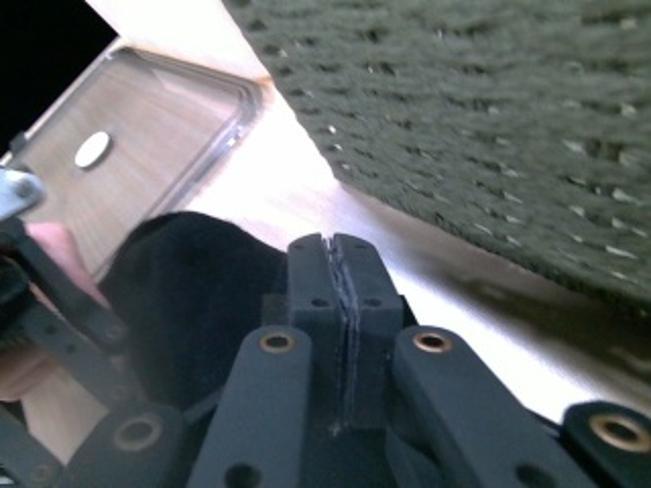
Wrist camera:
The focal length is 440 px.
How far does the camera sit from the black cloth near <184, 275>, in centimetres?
approximately 20.9 cm

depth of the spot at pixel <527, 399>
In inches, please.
approximately 5.3 in

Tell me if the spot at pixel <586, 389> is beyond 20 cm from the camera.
no

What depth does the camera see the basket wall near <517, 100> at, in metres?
approximately 0.095 m

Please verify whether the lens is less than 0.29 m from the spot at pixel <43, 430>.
yes

